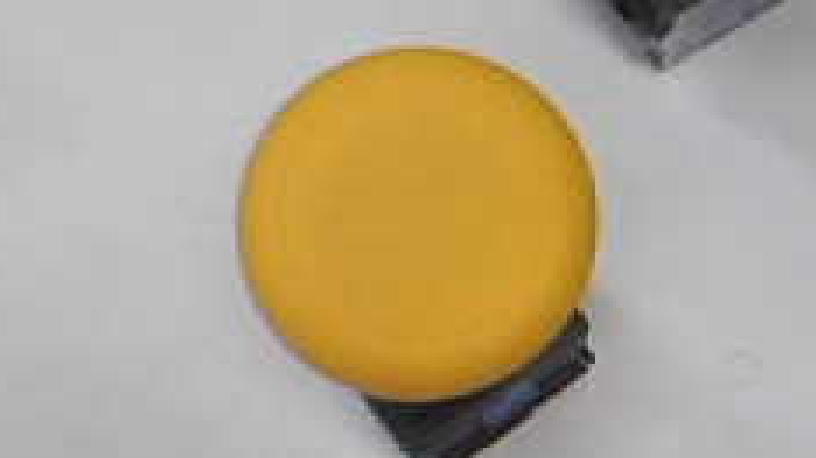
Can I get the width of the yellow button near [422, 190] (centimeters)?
3.7cm

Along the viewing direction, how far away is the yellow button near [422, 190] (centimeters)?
18.0cm

